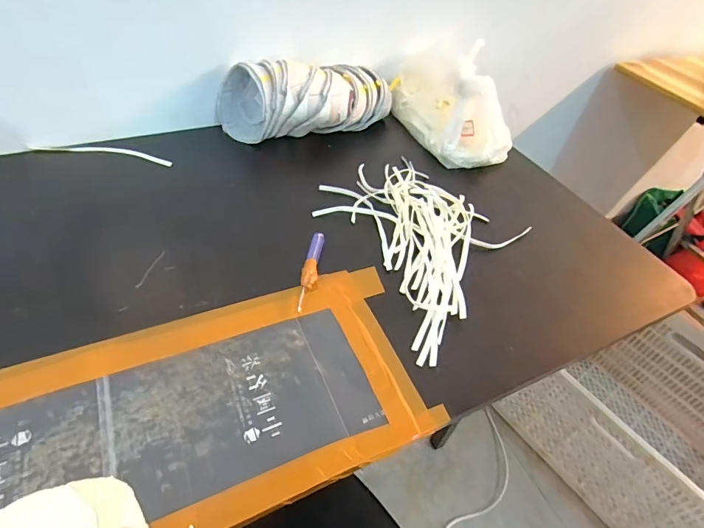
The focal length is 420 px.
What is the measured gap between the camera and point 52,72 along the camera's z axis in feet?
1.956

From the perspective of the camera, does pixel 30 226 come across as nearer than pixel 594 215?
Yes

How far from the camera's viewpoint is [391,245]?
0.538 meters

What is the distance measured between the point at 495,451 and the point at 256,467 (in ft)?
3.147

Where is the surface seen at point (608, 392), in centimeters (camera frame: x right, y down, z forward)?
(79.4, 39.9, 128.9)

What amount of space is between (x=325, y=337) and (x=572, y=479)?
1025 millimetres

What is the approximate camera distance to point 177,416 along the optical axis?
0.370 meters

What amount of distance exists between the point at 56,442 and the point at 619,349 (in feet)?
4.713

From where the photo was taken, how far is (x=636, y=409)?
1.272m

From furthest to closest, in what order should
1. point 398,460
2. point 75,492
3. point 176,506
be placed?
point 398,460 > point 176,506 > point 75,492

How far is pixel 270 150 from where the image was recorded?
0.691m

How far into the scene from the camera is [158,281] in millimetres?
468

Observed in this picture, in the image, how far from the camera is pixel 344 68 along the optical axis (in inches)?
27.40

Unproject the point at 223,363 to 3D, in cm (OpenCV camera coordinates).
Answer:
(-12.6, 9.7, 40.6)

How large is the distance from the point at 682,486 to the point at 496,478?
0.395 metres

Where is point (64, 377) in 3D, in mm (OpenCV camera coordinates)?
(-263, 104, 381)

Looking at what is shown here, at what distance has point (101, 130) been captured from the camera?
656 millimetres

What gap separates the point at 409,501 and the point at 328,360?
790 millimetres

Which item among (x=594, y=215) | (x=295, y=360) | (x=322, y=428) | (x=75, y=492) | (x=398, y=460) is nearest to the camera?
(x=75, y=492)

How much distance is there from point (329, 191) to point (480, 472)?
2.884ft

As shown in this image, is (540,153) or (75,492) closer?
(75,492)

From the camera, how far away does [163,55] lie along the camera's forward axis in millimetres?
637

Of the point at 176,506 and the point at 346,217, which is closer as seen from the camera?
the point at 176,506
